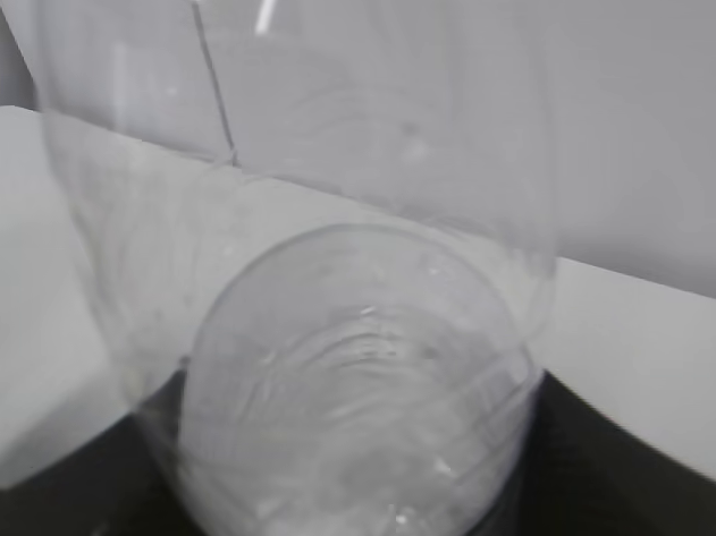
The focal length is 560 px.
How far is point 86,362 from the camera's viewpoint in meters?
0.360

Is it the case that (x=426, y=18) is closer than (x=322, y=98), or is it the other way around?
(x=426, y=18)

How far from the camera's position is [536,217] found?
382 mm

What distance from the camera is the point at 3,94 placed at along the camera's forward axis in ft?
2.511

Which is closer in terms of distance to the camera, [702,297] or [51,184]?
[702,297]

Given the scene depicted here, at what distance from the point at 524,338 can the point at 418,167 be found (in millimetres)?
152

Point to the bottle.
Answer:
[338,371]

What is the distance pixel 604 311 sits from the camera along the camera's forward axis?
33.9 centimetres

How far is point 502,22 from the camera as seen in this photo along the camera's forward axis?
32.2 centimetres

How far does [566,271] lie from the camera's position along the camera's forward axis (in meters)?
0.371

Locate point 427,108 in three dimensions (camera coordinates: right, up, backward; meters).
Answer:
(0.048, 0.111, -0.381)

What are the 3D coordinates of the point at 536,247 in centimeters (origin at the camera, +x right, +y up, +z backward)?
(12.2, 1.4, -38.2)

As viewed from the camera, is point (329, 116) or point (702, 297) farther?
point (329, 116)

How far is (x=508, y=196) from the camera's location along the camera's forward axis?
1.260 ft

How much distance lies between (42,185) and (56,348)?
0.262 meters

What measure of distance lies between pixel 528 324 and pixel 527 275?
0.046 m

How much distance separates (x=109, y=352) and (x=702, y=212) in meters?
0.367

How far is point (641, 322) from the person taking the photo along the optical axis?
1.076ft
